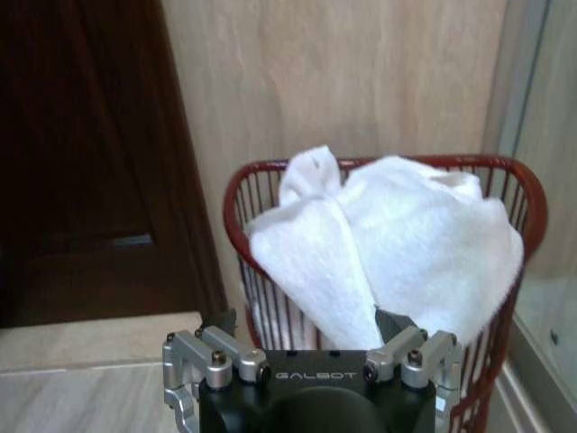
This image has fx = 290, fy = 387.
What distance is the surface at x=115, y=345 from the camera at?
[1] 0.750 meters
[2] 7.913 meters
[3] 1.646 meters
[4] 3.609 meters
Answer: [1]
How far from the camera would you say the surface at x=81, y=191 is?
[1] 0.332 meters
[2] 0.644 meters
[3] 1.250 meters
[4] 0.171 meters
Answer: [2]
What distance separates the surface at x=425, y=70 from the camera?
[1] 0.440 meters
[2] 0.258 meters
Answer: [1]
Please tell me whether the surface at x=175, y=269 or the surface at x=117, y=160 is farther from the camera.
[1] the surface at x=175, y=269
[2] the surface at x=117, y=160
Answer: [1]
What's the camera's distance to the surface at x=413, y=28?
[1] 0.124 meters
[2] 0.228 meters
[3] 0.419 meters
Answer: [3]
